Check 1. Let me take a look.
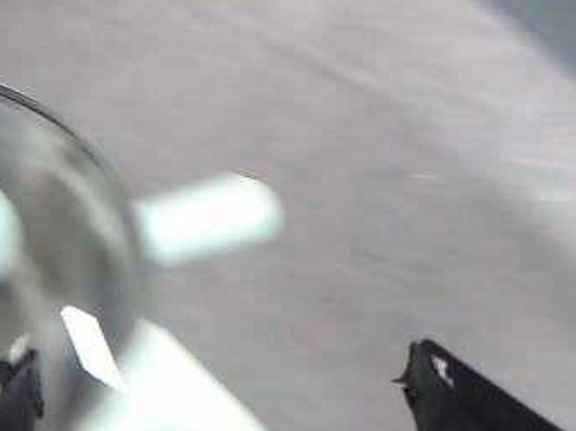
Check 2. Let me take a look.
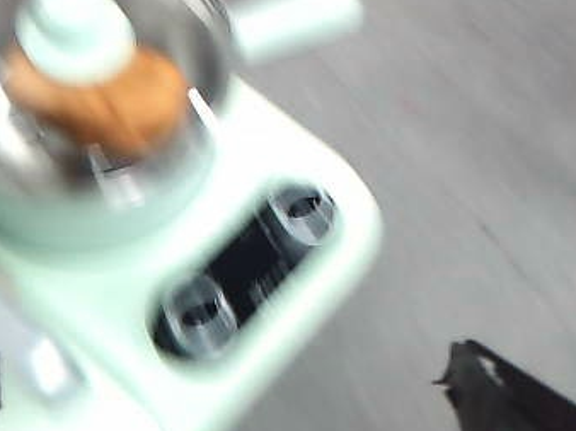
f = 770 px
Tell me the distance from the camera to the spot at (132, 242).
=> About 40.4 centimeters.
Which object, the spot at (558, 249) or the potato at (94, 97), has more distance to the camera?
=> The spot at (558, 249).
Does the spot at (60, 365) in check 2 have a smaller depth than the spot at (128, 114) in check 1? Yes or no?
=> Yes.
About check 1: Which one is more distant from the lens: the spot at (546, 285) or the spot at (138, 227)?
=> The spot at (546, 285).
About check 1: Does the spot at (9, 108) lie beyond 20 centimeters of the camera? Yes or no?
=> Yes.
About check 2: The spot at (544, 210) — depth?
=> About 53.1 centimeters.
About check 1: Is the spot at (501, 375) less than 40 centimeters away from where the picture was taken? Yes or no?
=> No.
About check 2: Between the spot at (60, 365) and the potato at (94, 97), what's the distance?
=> About 12.1 centimeters.
